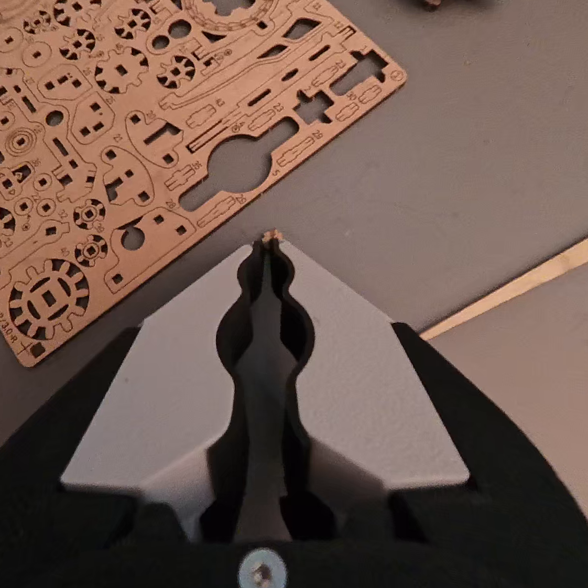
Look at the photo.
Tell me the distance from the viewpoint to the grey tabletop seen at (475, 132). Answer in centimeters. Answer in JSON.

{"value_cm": 16.3}

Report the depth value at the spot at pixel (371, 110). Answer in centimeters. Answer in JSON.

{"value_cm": 16.7}

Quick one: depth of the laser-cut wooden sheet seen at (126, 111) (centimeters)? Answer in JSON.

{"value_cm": 16.7}

